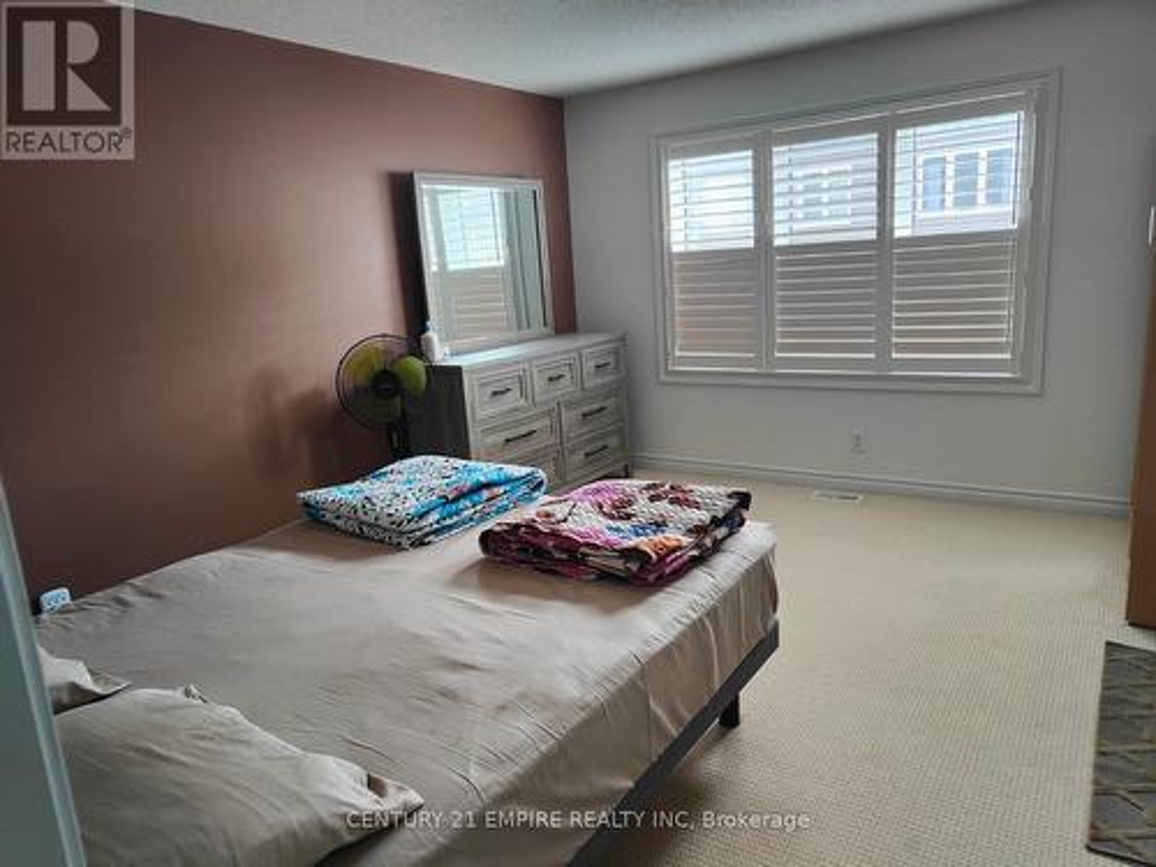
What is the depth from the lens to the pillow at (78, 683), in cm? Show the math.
Opposite edges: (44, 682), (128, 682)
Real size across the view ≈ 14.1 cm
Size in the image = 128 - 44 = 84 px
Focal length ≈ 780 px
Distance = focal length · real size / size in the image = 780 · 14.1 / 84 = 130.9 cm
